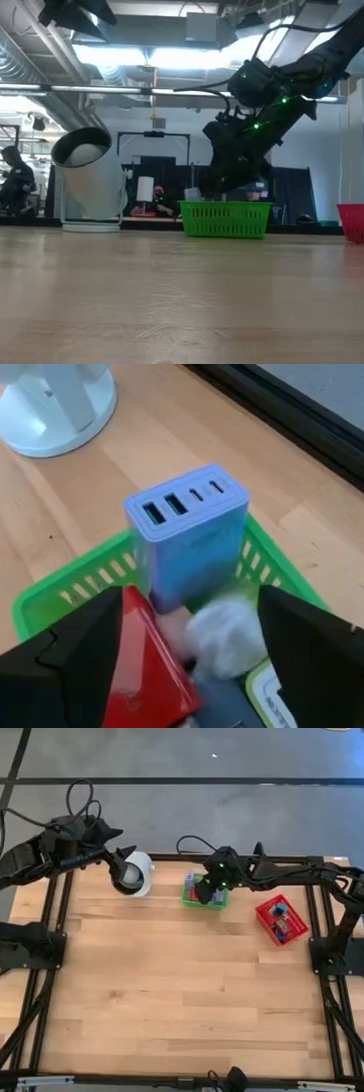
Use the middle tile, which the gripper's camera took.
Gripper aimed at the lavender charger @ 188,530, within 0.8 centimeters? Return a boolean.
False
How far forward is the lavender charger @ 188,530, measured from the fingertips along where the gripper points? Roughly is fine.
2 centimeters
